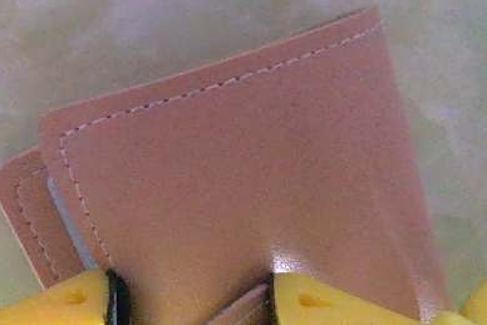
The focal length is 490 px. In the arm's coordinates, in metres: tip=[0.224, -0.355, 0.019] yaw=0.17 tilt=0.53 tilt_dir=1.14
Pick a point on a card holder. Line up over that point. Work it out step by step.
Card holder: at (240, 181)
Spot straight below the gripper: (195, 271)
Offset right in the picture ≈ 0.004 m
Offset up in the picture ≈ 0.020 m
Picture right, in the arm's axes = (cos(yaw), sin(yaw)) = (cos(0.17), sin(0.17)) = (0.986, 0.169)
Picture up, in the arm's axes = (-sin(yaw), cos(yaw)) = (-0.169, 0.986)
Move = offset right × picture right + offset up × picture up = 0.004 × (0.986, 0.169) + 0.020 × (-0.169, 0.986) = (0.001, 0.020) m
Goal = tip + move = (0.224, -0.355) + (0.001, 0.020) = (0.225, -0.335) m
Length of the move = √(0.001² + 0.020²) = 0.02002 m
Lined up to begin with (within 0.02 m)? 0.02002 ≥ 0.02, so no
